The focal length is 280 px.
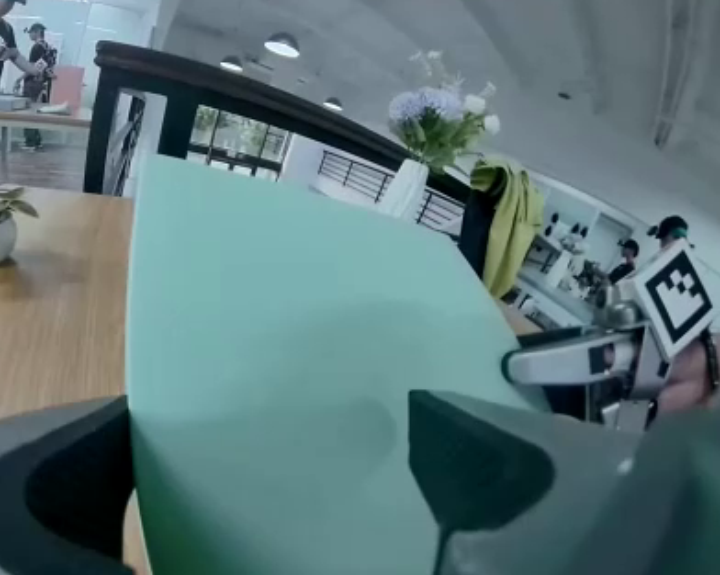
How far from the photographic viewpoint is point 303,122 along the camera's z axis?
55.6 cm

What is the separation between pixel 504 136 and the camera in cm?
546.4

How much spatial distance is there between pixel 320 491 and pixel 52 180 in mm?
3512

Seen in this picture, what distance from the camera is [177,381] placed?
0.069 metres

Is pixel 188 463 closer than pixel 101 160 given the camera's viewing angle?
Yes

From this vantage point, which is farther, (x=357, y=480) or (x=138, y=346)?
(x=357, y=480)

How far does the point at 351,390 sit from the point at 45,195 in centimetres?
49.2

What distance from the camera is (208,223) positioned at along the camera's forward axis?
0.098 metres

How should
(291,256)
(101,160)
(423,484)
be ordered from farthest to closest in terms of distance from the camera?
(101,160) > (291,256) > (423,484)

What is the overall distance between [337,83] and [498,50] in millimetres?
3712

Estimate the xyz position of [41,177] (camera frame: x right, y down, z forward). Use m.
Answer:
(-3.157, -1.103, 1.470)

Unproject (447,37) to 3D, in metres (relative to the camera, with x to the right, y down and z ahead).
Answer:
(1.739, -4.040, 3.693)

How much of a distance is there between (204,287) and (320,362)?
5.3cm

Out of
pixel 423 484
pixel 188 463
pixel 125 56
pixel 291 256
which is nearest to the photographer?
pixel 188 463

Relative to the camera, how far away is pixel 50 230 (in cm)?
18.3

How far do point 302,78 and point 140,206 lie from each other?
24.842 feet

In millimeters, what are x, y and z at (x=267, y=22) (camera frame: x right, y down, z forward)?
(-1413, -5026, 3699)

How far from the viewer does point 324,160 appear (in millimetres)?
6489

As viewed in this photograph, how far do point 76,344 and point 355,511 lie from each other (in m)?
0.198

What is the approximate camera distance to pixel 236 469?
6.9 cm

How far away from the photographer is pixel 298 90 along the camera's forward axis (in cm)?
614.2

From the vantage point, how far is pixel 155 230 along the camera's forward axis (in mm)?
84
